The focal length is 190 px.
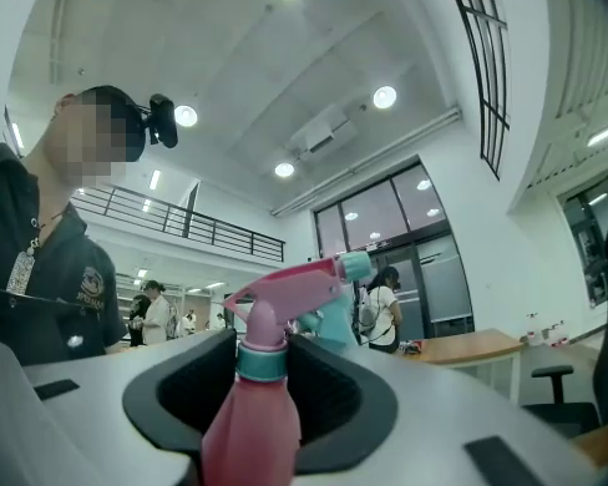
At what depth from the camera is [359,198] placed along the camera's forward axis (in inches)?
198.59

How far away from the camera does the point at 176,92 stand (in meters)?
2.888

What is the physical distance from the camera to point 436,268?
11.584 ft

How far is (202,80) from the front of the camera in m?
2.940

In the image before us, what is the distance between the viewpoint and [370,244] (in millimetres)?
4485

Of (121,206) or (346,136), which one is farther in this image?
(346,136)

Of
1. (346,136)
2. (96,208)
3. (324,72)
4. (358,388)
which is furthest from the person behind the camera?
(346,136)

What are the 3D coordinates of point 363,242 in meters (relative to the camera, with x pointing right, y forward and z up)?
(1.482, 4.730, 0.014)

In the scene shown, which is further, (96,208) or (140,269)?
(140,269)

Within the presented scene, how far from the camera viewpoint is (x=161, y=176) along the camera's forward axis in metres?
4.007

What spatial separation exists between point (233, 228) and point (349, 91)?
4.373 meters

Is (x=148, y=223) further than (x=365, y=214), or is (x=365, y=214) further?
(x=365, y=214)

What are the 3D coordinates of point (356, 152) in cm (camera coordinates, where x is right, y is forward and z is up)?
(146.9, 478.0, 237.9)

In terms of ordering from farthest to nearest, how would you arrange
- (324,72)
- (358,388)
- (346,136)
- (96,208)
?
(346,136), (324,72), (96,208), (358,388)

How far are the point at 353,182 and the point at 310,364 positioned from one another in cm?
526.1

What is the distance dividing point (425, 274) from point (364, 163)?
2917 mm

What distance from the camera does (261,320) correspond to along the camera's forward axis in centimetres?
9.3

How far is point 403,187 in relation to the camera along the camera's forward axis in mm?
4337

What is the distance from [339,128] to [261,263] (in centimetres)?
390.4

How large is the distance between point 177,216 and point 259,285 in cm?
462.8

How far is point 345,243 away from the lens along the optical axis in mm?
5024

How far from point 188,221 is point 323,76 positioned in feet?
14.660

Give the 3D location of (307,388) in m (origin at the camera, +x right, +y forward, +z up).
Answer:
(0.004, 0.074, -0.065)
